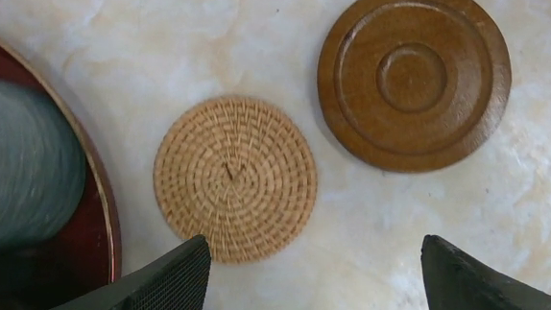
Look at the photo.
the woven rattan coaster at column 235, row 169, width
In cm, please. Answer in a sentence.
For the woven rattan coaster at column 235, row 169, the width is 9.7 cm.
What depth does the camera see the brown coaster at column 414, row 75 at (cm)? Answer in a sentence.
Judging by eye, the brown coaster at column 414, row 75 is 24.0 cm from the camera.
I'd like the distance from the camera to the woven rattan coaster at column 235, row 169. In cm, please. Answer in a sentence.
Measured from the camera, the woven rattan coaster at column 235, row 169 is 25.1 cm away.
